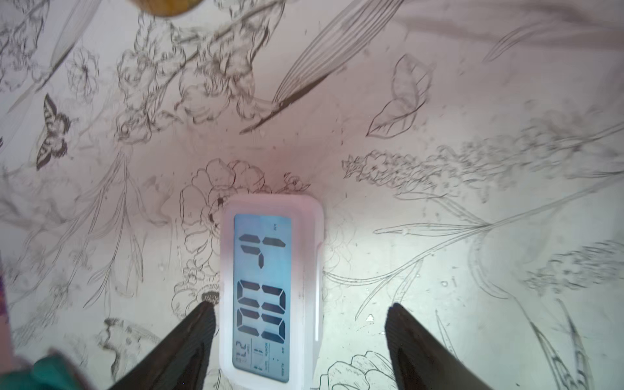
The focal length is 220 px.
Q1. Tell me the distance from the viewpoint to the alarm at pixel (270, 290).
Options: 111 millimeters | 78 millimeters | 158 millimeters
A1. 158 millimeters

Q2. how far away is the surface at (508, 74) from the camera in this shot
Options: 159 millimeters | 235 millimeters
A2. 159 millimeters

Q3. Are the camera and the surface at (489, 299) separated by more than 300 millimeters?
Options: Yes | No
A3. No

Q4. depth of the surface at (512, 40)
Options: 159 millimeters | 296 millimeters | 45 millimeters | 85 millimeters
A4. 159 millimeters

Q5. Estimate how far from the lens the surface at (377, 246) is.
Options: 183 millimeters | 271 millimeters
A5. 183 millimeters

Q6. From where this photo was taken, how far away is the surface at (366, 356)?
Options: 292 millimeters | 187 millimeters | 457 millimeters | 715 millimeters
A6. 187 millimeters

Q7. What's the camera depth reading for the surface at (504, 122)?
Options: 318 millimeters | 160 millimeters | 631 millimeters
A7. 160 millimeters

Q8. How far from the camera would you say the surface at (348, 144) is?
Options: 380 millimeters | 267 millimeters | 132 millimeters | 188 millimeters
A8. 188 millimeters

